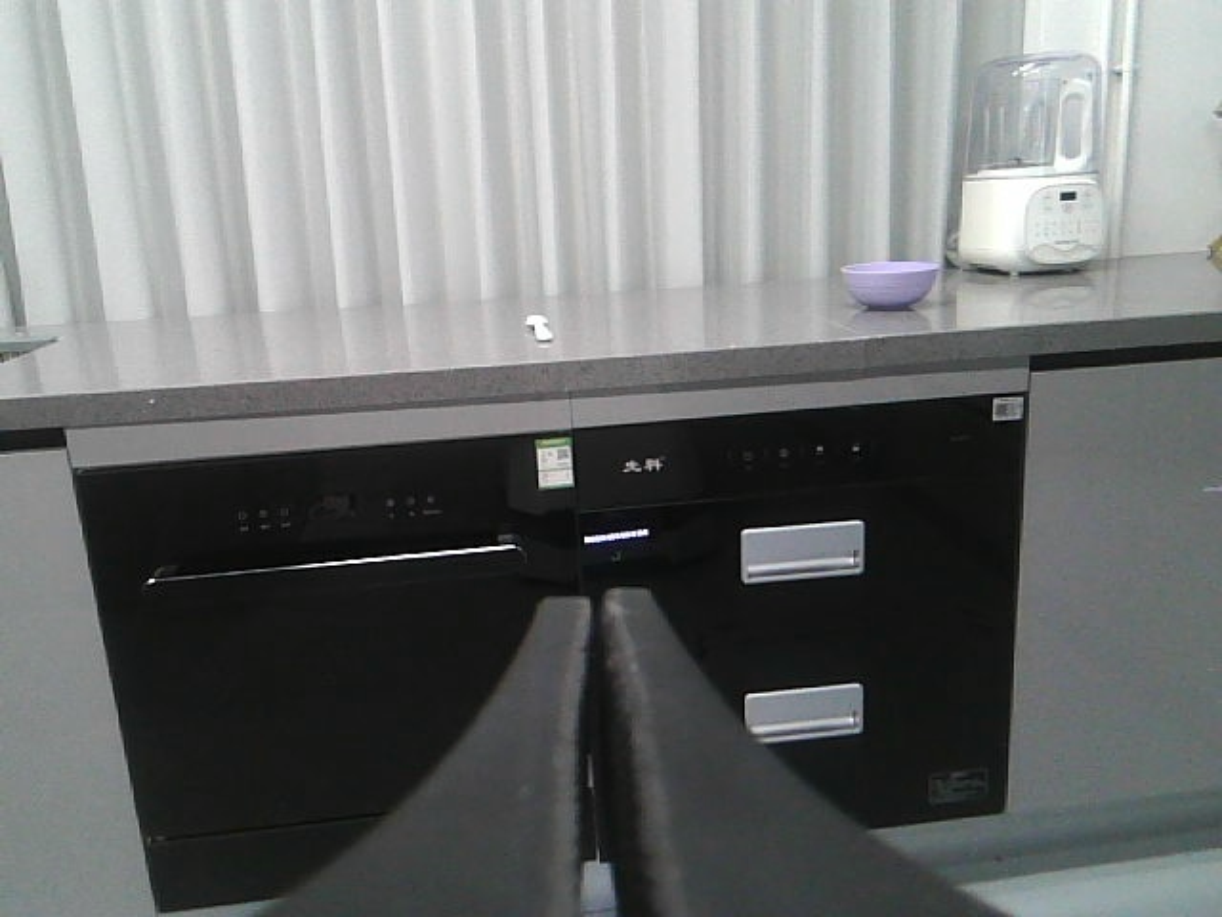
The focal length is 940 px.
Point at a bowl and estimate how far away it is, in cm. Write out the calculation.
Location: (890, 283)
Endpoints: (846, 285), (932, 285)
Span in pixels = 932 − 846 = 86 px
Physical span ≈ 11.8 cm
Depth = focal length × physical span ÷ span in pixels = 940 × 11.8 ÷ 86 = 129.0 cm
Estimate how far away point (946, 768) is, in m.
1.338
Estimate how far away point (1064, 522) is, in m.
1.265
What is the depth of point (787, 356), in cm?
116.0
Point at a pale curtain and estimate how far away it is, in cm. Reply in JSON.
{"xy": [478, 144], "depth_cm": 164.5}
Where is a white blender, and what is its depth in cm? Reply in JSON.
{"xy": [1032, 163], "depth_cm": 157.7}
